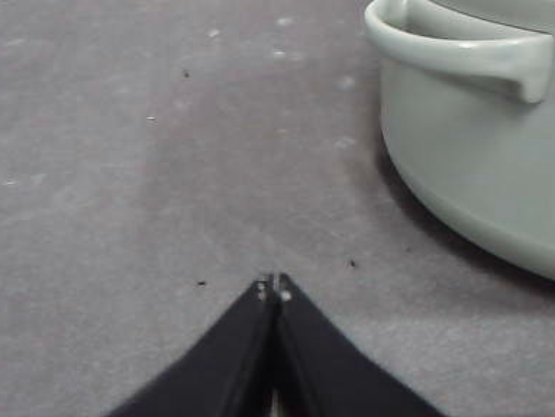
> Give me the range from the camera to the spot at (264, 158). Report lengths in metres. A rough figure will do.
approx. 0.40 m
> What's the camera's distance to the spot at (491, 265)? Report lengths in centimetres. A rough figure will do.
approx. 31 cm
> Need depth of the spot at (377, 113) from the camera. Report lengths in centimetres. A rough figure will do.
approx. 43 cm
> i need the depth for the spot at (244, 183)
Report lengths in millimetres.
approx. 383 mm
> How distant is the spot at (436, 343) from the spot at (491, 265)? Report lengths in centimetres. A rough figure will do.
approx. 6 cm
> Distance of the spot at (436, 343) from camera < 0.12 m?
no
